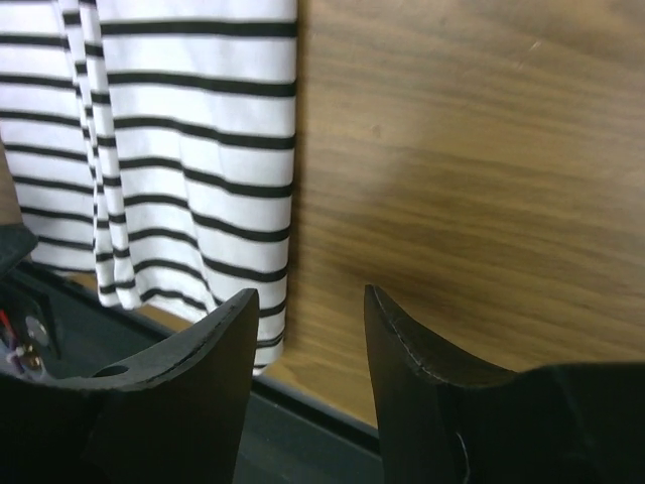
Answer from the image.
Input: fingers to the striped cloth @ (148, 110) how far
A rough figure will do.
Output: ~107mm
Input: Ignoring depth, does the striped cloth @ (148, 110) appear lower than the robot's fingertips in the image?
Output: no
